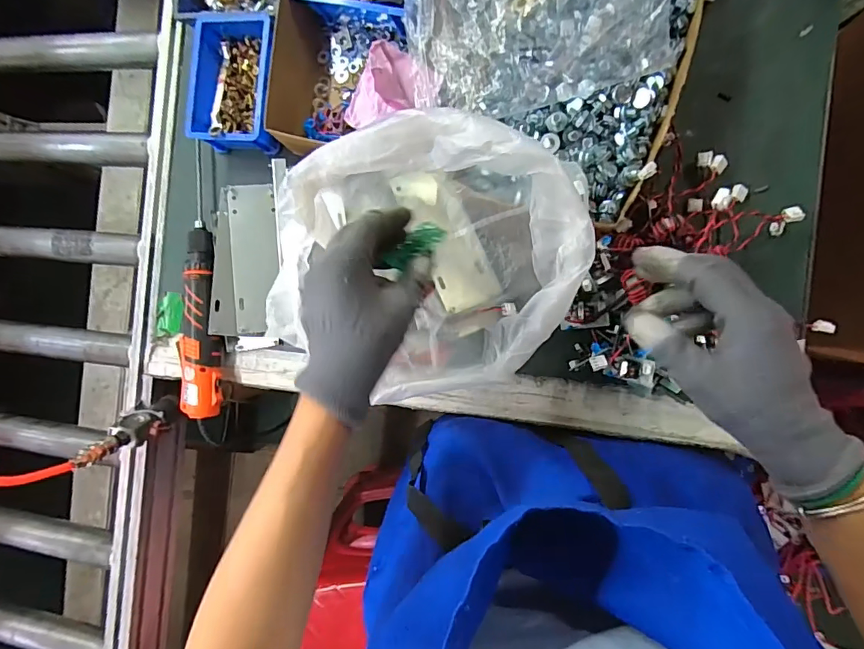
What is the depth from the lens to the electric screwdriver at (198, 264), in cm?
58.5
